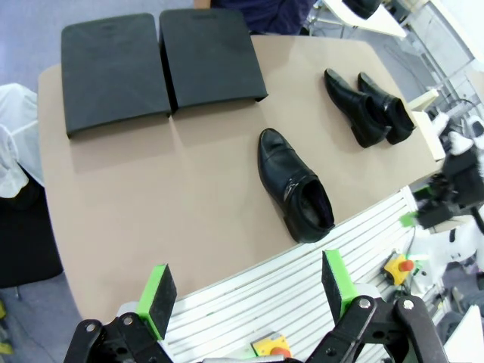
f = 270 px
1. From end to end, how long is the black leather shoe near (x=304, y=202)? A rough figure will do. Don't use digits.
Two hundred seventy-three millimetres.
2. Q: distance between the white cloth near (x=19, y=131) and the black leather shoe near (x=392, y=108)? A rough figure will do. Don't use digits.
One thousand one hundred sixty-three millimetres.
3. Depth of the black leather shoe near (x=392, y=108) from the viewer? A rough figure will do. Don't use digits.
Seven hundred forty-three millimetres.
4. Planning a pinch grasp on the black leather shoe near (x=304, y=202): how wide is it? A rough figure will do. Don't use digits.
One hundred one millimetres.
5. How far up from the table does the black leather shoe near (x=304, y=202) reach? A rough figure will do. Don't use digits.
Ninety-two millimetres.
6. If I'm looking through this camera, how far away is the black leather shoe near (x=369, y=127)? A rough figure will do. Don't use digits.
Six hundred eighty-nine millimetres.
